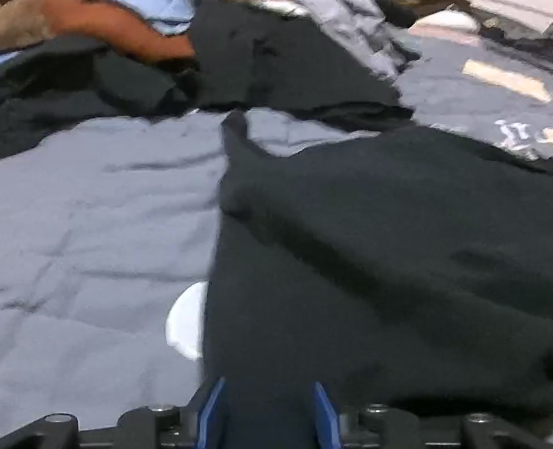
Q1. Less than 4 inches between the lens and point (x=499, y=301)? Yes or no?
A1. no

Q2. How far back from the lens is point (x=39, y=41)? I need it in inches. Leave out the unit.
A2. 29.6

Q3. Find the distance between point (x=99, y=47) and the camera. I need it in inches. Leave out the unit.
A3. 20.1

